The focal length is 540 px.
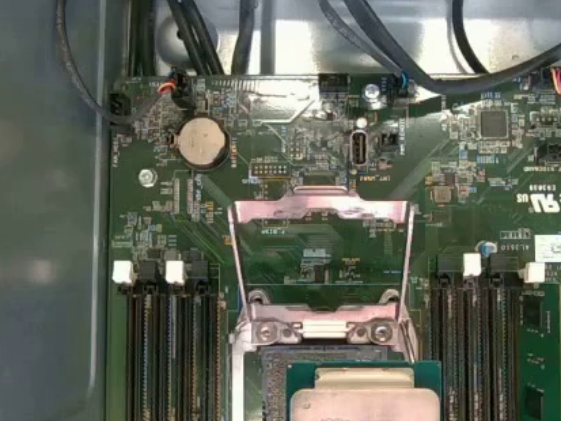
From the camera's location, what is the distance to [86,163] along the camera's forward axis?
22.3 centimetres

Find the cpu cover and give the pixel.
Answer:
(326,208)

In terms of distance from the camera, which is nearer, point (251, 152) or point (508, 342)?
point (508, 342)

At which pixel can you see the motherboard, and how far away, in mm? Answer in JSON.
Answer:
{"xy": [298, 114], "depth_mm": 232}

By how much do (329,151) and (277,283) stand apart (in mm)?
59

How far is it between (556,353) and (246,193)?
0.444 ft

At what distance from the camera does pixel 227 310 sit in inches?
8.83

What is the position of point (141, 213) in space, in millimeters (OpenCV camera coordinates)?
(-58, 2, 234)

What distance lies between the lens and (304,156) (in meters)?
0.23

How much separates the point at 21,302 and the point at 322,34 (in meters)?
0.17

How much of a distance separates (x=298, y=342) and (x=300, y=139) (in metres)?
0.09

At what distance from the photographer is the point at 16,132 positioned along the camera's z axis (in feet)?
0.58

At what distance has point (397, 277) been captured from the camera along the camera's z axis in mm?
219

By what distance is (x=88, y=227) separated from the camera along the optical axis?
224 mm

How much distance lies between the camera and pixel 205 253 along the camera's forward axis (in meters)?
0.23

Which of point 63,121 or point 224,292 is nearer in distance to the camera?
point 63,121

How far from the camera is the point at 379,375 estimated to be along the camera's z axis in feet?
0.51

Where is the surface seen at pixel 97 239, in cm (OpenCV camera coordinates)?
(-7.4, 1.2, 22.8)
